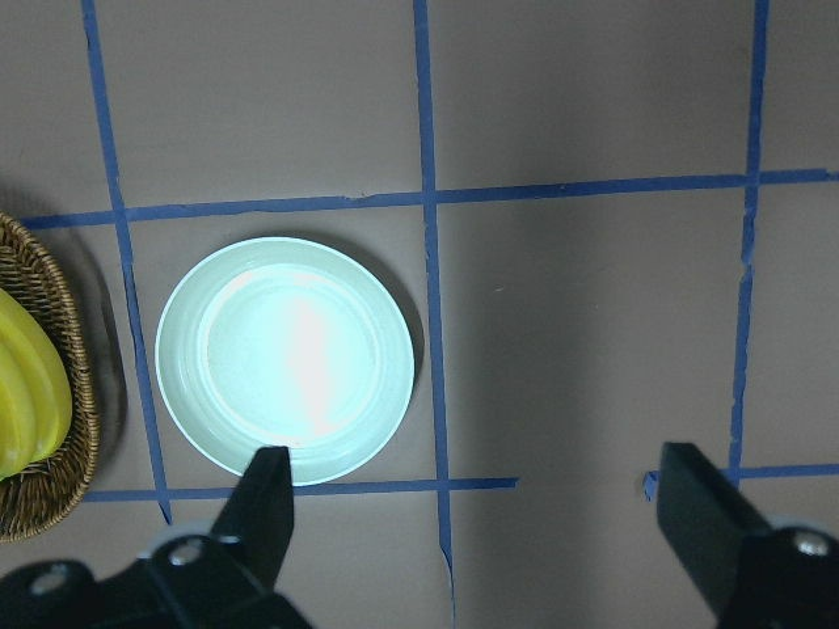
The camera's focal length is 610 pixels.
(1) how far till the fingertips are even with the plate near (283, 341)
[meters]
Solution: The gripper's remaining advance to be level with the plate near (283, 341) is 0.314m.
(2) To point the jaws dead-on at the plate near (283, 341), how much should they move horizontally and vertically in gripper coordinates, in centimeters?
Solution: In gripper coordinates, pointing the fingers straight at the plate near (283, 341) calls for a shift of 13.3cm to the left and 5.0cm down.
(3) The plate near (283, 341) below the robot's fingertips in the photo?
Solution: No.
